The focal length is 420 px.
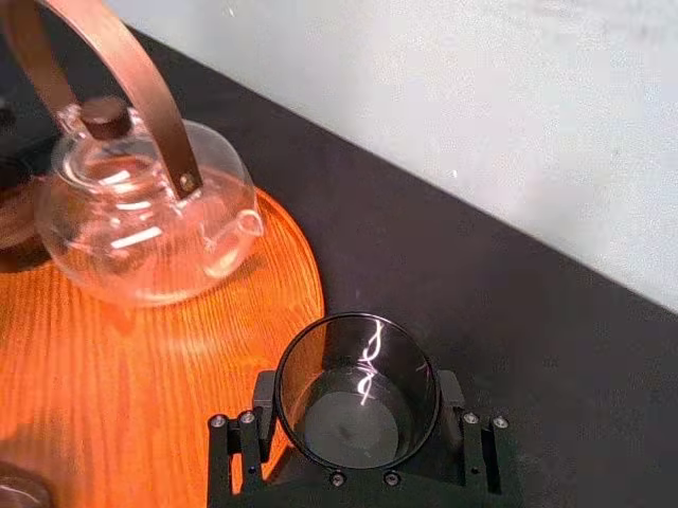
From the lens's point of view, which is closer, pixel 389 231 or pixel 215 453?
pixel 215 453

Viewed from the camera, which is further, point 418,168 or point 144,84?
point 418,168

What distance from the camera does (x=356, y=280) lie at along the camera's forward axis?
1.021 feet

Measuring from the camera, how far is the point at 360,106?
0.390 meters

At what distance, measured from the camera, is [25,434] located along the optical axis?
240mm

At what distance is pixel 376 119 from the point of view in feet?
1.267

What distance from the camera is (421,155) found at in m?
0.374

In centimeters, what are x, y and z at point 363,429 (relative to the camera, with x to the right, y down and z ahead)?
(1.0, 7.7, 18.9)

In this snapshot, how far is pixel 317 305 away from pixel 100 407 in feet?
0.483

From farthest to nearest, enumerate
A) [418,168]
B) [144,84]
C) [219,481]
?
[418,168] → [144,84] → [219,481]

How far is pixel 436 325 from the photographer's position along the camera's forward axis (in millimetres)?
286

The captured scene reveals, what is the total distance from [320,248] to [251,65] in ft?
0.876

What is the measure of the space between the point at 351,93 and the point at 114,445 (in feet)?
1.094

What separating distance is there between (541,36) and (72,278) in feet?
1.095

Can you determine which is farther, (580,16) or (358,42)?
(358,42)

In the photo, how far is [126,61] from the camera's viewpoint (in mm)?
187

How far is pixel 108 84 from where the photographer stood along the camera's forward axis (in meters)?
0.507

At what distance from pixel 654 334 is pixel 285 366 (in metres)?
0.256

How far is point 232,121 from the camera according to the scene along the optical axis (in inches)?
17.79

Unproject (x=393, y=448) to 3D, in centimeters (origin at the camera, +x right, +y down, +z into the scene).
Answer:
(2.3, 8.4, 18.5)

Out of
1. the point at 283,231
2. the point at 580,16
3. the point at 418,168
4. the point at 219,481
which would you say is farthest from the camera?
the point at 418,168

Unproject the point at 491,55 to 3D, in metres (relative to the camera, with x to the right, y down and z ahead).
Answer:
(0.101, -0.138, 0.279)

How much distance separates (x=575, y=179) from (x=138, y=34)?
622 millimetres
